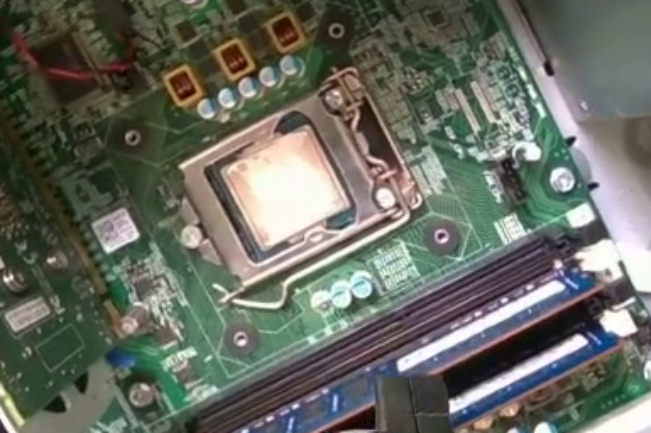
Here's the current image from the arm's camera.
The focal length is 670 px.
Query: How much is the width of the CPU socket?
(a) 13.2 cm
(b) 3.6 cm
(c) 6.9 cm
Result: c
Query: Q: distance between the motherboard located at x=212, y=161 and the CPU socket located at x=310, y=183?
(a) 3.2 cm
(b) 6.6 cm
Result: a
Query: Distance of the CPU socket from the lens?
(a) 43.7 cm
(b) 89.1 cm
(c) 21.4 cm
Result: c
